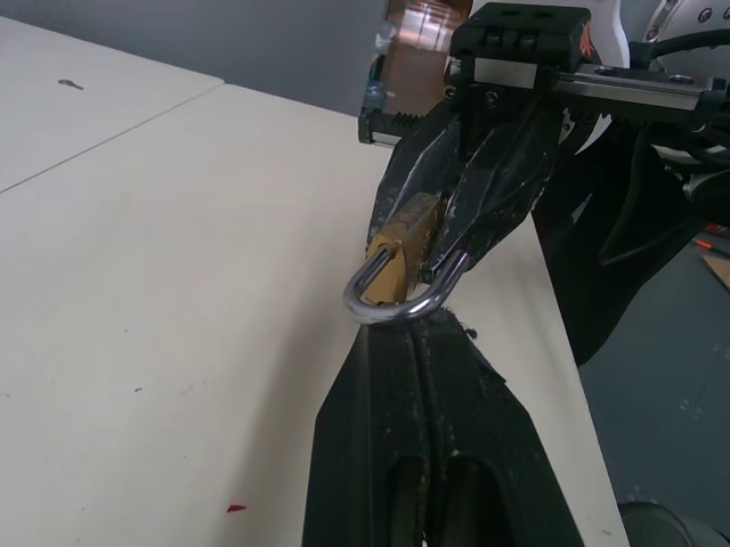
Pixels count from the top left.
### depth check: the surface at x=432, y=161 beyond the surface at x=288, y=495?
no

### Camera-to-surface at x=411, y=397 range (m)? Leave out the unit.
0.065

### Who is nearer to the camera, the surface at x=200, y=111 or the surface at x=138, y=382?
surface at x=138, y=382

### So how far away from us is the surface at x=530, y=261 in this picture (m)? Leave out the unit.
0.373

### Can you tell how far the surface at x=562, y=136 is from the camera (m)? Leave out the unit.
0.143

